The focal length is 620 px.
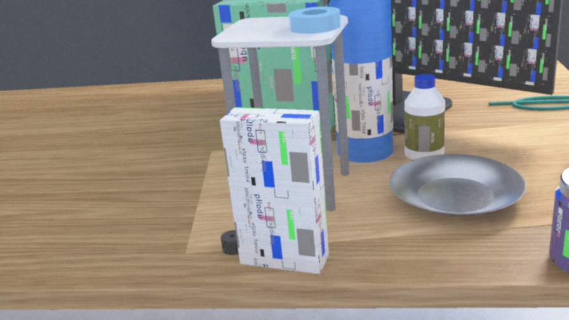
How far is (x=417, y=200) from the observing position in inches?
31.47

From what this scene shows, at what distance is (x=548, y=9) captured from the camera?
0.874 m

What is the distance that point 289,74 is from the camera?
3.308ft

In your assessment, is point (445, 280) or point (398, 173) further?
point (398, 173)

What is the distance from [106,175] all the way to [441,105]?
1.732 feet

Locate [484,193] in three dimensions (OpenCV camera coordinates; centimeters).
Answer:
(26.3, 4.4, 80.8)

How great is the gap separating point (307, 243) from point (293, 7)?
436 mm

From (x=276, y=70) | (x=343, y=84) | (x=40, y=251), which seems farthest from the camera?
(x=276, y=70)

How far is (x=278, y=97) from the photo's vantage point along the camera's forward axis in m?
1.033

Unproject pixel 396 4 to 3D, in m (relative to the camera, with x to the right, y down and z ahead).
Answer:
(0.188, -0.261, 1.032)

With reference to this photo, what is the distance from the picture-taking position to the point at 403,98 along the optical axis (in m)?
1.150

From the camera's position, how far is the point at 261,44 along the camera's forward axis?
72.9 centimetres

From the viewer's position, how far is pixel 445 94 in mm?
1177

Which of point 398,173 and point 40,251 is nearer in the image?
point 40,251

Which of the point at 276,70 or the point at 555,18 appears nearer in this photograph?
the point at 555,18

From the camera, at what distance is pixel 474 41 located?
966mm

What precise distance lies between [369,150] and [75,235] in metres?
0.435

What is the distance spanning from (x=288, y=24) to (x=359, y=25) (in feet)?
0.367

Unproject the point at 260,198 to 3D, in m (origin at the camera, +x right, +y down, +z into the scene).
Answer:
(-0.026, 0.042, 0.666)

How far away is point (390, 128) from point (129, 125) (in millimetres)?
522

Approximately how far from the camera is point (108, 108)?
4.210 feet

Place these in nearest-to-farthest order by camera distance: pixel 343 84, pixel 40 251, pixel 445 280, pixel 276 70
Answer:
1. pixel 445 280
2. pixel 40 251
3. pixel 343 84
4. pixel 276 70

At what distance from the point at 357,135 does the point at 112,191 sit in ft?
1.240
